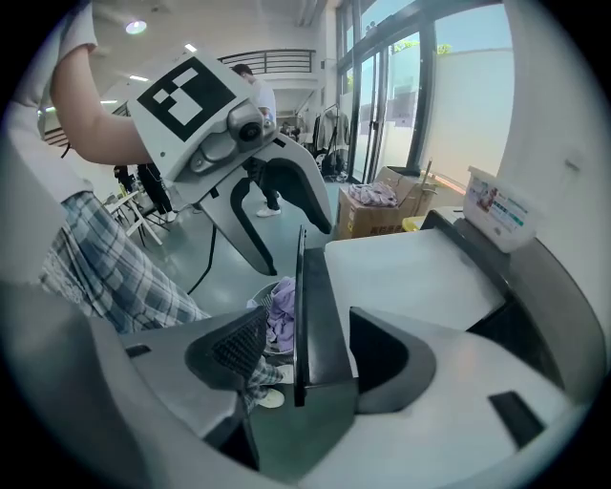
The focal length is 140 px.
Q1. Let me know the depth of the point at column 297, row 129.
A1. 3.55 m.

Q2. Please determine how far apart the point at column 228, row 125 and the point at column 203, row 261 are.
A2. 1.83 m.

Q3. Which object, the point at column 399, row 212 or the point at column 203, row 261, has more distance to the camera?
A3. The point at column 203, row 261.

